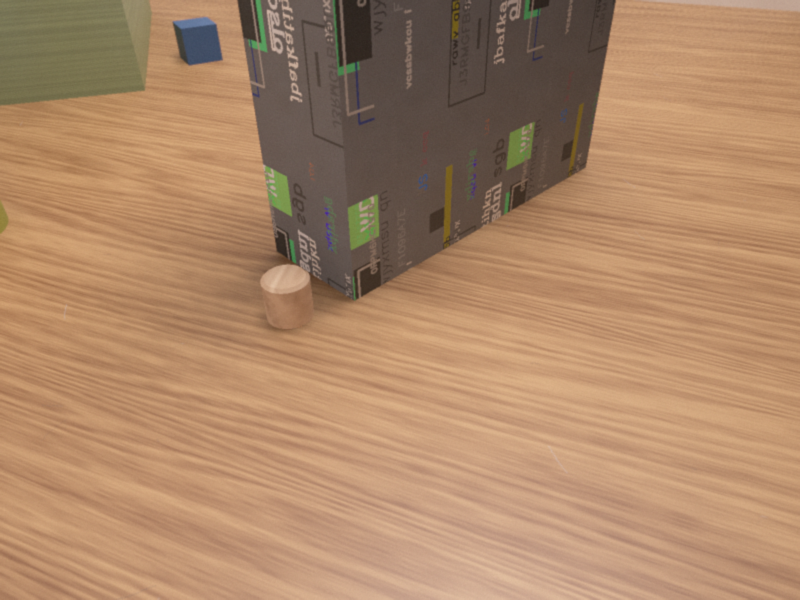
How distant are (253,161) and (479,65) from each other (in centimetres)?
18.7

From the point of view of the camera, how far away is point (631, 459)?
0.212m

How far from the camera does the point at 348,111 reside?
23.3 cm

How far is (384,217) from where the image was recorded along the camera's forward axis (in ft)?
0.898

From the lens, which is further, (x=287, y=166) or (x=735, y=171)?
(x=735, y=171)

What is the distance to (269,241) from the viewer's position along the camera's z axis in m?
0.328

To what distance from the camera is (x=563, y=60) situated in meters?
0.322

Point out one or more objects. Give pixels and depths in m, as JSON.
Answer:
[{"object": "cylinder", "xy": [287, 296], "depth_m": 0.257}]

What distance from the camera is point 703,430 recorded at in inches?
8.72

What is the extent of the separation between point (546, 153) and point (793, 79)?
32.2 cm

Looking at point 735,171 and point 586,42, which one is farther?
point 735,171

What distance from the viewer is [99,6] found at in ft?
1.571

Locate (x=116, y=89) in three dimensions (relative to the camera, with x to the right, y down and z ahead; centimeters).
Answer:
(-23.6, -17.5, 51.6)

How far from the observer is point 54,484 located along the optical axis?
0.678 ft

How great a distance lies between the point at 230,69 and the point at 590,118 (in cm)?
34.9

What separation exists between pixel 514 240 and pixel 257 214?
14.4 centimetres

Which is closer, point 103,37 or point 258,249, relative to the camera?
point 258,249

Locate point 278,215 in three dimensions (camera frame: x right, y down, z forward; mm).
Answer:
(-59, -41, 300)
